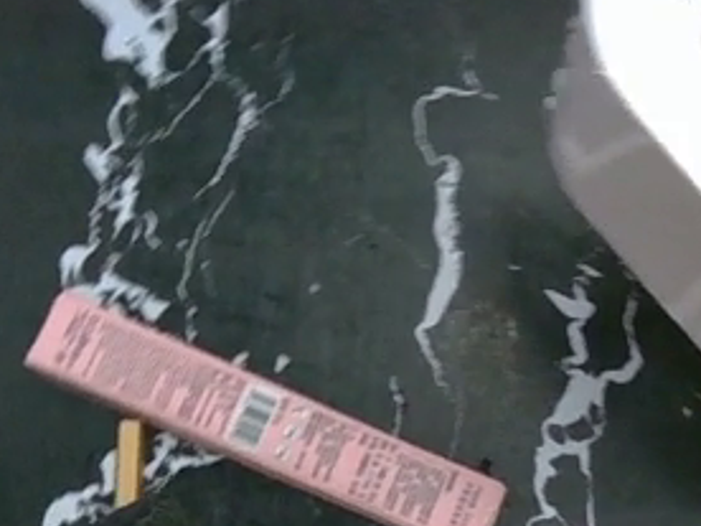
Query: Between the surface at (110, 357) and the surface at (179, 100), how far is it?
Result: Approx. 0.075 meters.
Query: Between the surface at (694, 100) and the surface at (374, 174), how far is it?
Result: Approx. 0.163 meters.
Query: Between the surface at (44, 306) and the surface at (595, 362), how far is it?
Result: Approx. 0.152 meters.
Query: Which is farther from the spot the photo was taken from, the surface at (694, 100) or the surface at (374, 174)?
Result: The surface at (374, 174).
